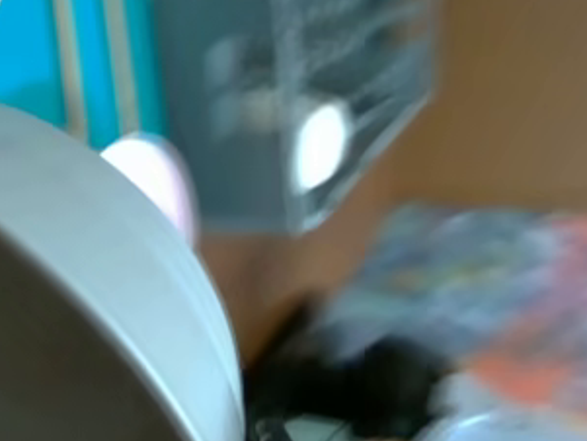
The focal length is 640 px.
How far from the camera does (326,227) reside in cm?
76.9

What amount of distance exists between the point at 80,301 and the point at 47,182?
2.2 centimetres

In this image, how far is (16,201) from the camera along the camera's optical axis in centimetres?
6.7

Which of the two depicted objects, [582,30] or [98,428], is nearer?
[98,428]

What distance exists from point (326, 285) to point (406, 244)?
0.392 meters

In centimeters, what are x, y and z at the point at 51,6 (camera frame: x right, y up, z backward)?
(-12.8, 11.3, -32.4)

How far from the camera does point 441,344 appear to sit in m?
1.180

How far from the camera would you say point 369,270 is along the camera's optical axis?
1.176 m

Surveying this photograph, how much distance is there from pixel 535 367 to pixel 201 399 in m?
1.175

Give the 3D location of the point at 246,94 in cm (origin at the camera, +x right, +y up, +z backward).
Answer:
(-3.0, 7.8, -39.5)

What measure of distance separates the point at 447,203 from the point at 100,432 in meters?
0.986

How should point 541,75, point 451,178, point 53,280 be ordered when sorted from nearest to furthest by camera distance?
point 53,280 → point 541,75 → point 451,178

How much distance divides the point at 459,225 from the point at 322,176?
72.3cm

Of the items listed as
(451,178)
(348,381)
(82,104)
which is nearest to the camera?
(82,104)

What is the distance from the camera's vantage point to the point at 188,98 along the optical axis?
409mm

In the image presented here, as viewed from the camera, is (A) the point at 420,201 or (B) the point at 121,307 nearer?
(B) the point at 121,307

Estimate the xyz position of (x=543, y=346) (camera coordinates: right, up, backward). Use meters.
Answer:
(0.427, -0.217, -1.124)

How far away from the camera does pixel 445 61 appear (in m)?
0.983

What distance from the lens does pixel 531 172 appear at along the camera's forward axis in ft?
3.272

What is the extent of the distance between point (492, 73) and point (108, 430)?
94.8cm

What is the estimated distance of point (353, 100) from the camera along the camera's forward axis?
679 mm

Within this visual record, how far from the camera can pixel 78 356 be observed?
0.110m

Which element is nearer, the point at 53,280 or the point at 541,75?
the point at 53,280
